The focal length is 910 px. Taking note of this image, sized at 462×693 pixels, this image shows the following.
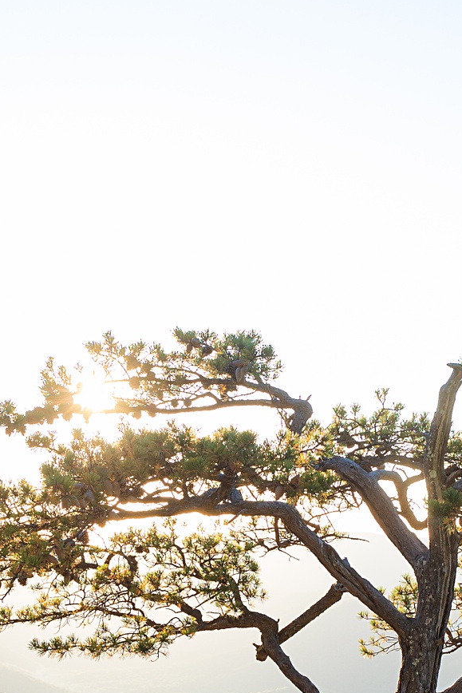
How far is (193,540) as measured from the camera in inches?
364

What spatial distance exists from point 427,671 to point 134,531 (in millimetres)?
3135

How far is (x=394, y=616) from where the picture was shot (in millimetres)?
8354

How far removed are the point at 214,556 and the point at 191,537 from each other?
304 mm

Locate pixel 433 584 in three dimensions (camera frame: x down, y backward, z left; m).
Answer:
(2.27, -8.39, -1.93)

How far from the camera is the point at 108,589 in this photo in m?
8.83

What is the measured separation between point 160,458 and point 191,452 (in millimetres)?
266

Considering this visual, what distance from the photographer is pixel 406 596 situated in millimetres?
9882

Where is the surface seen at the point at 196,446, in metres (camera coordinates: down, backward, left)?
(0.87, -7.74, 0.29)

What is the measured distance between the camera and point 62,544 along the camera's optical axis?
7.80 m

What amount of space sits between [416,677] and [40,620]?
3.66 m

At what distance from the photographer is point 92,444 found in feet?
25.3

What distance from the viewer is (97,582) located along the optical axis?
8.63 metres

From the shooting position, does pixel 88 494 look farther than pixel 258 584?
No

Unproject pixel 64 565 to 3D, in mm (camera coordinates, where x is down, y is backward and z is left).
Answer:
(1952, -7947, 1482)

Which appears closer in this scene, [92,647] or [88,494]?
[88,494]

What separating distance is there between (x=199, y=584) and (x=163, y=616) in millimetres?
531

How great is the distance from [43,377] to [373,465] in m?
3.58

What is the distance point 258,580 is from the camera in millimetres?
9331

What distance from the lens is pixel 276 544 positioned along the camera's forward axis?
9413mm
